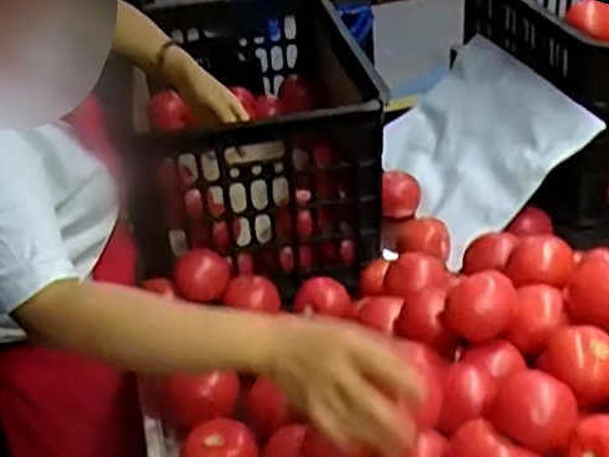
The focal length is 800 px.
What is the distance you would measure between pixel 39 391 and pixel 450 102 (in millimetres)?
787

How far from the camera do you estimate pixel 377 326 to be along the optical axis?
861 millimetres

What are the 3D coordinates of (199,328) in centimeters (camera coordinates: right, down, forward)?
(-9.2, 8.8, 70.4)

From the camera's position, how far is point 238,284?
39.12 inches

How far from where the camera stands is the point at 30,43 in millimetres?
1012

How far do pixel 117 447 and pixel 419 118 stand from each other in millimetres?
717

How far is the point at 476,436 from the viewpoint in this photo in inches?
25.84

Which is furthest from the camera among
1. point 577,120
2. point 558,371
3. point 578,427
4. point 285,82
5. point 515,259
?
point 285,82

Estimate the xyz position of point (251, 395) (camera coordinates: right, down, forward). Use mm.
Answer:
(-55, 172, 823)

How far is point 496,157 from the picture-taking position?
45.18 inches

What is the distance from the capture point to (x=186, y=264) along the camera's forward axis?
3.210ft

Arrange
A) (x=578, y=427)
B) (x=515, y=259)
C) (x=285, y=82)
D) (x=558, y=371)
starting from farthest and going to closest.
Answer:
(x=285, y=82) → (x=515, y=259) → (x=558, y=371) → (x=578, y=427)

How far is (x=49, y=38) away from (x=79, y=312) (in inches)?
18.53

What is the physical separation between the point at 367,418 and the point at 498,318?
19.7 centimetres

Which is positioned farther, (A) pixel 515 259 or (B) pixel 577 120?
(B) pixel 577 120

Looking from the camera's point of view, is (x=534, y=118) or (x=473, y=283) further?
(x=534, y=118)

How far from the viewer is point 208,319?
27.71 inches

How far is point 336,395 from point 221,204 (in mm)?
424

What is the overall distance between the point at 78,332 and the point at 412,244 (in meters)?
0.497

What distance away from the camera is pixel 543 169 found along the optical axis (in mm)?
1049

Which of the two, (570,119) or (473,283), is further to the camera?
(570,119)

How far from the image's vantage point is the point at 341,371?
63.0cm

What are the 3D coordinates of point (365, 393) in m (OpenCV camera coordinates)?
(0.047, 0.127, 0.618)
